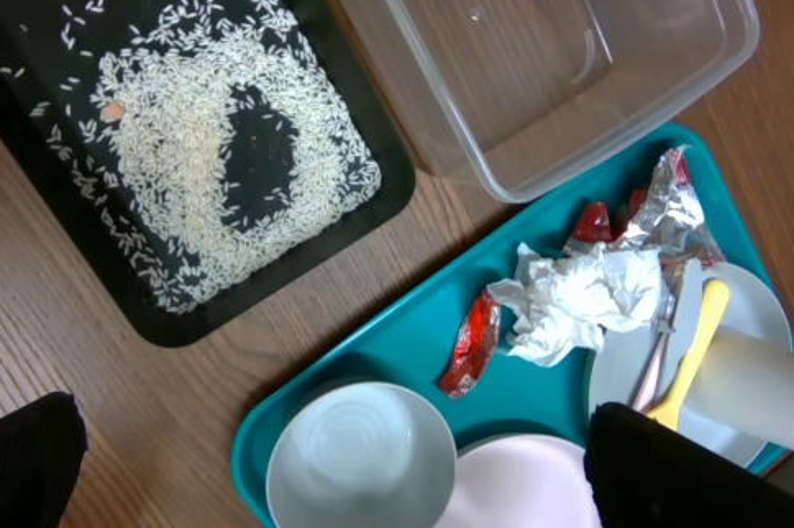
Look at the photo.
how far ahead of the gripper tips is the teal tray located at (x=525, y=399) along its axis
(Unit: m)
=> Looks like 0.231 m.
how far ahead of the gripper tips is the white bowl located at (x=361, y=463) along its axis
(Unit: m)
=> Looks like 0.193 m.
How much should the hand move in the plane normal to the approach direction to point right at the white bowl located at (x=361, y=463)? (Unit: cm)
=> Move 1.8 cm to the right and 23.5 cm down.
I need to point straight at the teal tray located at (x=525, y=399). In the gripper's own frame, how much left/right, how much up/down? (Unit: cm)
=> To center the teal tray located at (x=525, y=399) on the tool axis, the gripper moves 14.2 cm to the right and 21.2 cm down.
